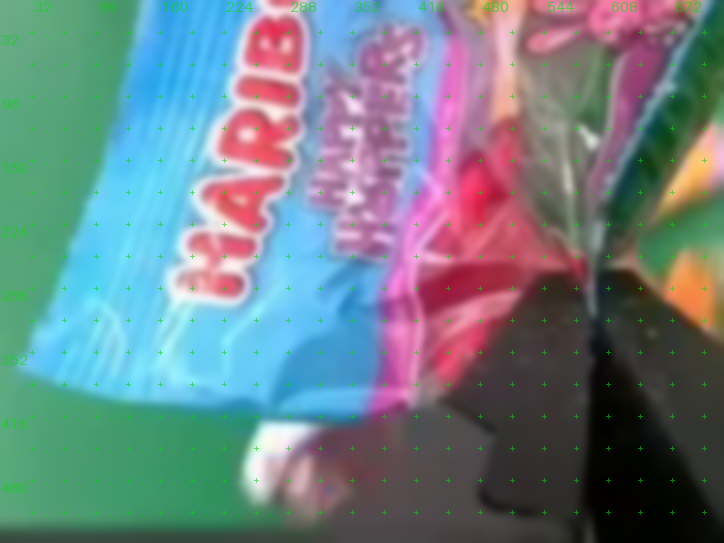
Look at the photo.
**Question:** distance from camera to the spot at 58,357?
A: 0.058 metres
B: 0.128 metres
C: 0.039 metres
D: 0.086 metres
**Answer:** B

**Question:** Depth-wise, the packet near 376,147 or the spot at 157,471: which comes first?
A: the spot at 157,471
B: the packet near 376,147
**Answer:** B

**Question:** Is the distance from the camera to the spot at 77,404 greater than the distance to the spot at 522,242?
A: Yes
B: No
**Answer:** A

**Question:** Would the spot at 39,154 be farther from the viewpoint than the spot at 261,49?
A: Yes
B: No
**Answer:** A

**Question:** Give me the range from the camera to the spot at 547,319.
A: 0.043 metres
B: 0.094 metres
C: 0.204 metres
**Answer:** B

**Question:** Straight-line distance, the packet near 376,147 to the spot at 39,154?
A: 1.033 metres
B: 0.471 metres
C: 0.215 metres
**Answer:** C

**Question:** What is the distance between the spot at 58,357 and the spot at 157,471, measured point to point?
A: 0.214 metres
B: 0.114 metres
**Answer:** B

